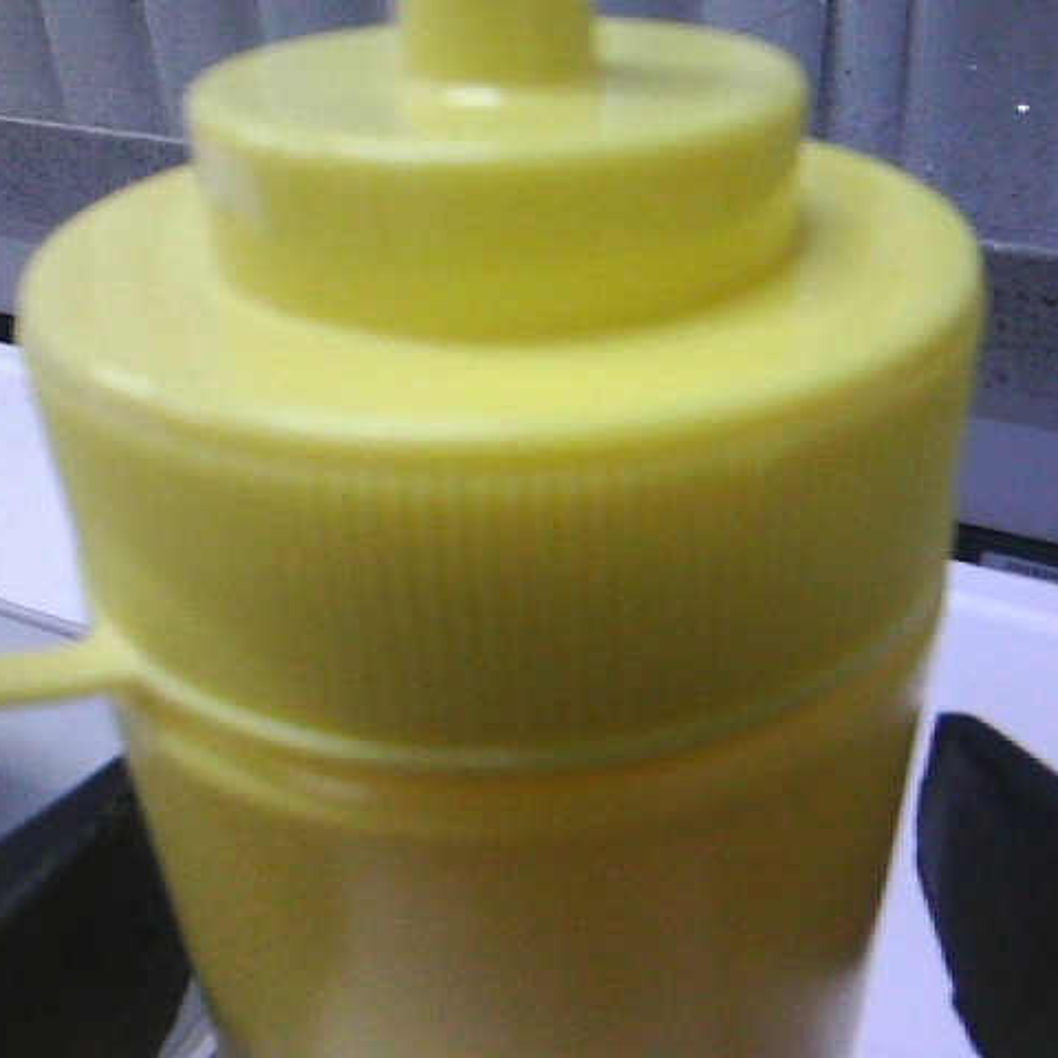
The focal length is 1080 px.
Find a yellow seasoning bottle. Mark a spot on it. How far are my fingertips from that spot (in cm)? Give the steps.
Where the fingertips would meet: pixel (591, 800), depth ≈ 11.7 cm
Yellow seasoning bottle: pixel (505, 408), depth ≈ 5.6 cm
Ahead = object depth - fingertip depth = 5.6 - 11.7 = -6.1 cm
Right of the fingertips ≈ -0.6 cm
Down from the fingertips ≈ -3.7 cm
Total distance = sqrt(ahead^2 + right^2 + down^2) = sqrt((-6.1)^2 + (-0.6)^2 + (-3.7)^2) = 7.2 cm
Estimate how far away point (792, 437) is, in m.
0.06
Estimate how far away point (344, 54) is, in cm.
7.8
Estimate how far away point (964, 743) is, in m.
0.11
